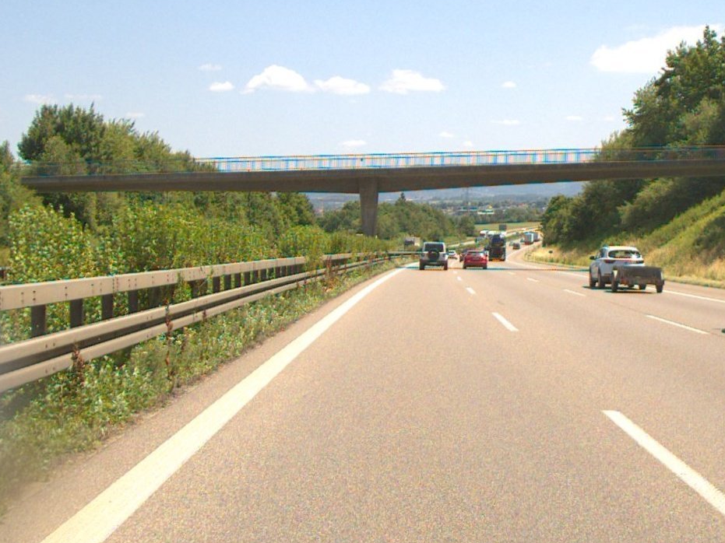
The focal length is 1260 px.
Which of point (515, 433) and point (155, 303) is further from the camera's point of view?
point (155, 303)

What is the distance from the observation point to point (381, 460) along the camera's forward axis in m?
8.89

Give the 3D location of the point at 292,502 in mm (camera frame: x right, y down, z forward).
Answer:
(-407, 1289, 7432)

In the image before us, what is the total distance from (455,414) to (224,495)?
3971 mm

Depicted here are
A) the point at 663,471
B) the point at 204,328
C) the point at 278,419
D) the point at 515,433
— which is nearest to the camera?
the point at 663,471

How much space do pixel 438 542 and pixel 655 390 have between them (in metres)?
7.31

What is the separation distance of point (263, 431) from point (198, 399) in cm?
221

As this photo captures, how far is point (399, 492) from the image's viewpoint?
777 centimetres

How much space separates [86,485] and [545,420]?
4447 mm

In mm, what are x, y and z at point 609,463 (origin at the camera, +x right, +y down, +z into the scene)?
(1729, 1283, 8763)

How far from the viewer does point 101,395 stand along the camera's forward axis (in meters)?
10.7

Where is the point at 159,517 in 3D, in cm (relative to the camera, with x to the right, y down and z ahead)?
(-111, 129, 701)

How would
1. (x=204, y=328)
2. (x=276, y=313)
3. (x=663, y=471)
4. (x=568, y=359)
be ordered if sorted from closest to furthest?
(x=663, y=471)
(x=568, y=359)
(x=204, y=328)
(x=276, y=313)

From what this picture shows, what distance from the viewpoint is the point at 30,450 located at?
8.61 meters

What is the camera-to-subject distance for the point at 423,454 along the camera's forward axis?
29.9ft

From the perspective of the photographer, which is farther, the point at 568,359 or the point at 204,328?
the point at 204,328

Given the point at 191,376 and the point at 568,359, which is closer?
the point at 191,376

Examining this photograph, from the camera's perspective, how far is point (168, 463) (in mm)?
8674

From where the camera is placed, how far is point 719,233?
76078mm

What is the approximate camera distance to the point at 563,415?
1121 cm

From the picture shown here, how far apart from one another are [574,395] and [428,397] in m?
1.53

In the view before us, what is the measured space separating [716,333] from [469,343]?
5.54 m

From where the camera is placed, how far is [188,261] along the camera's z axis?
18882mm
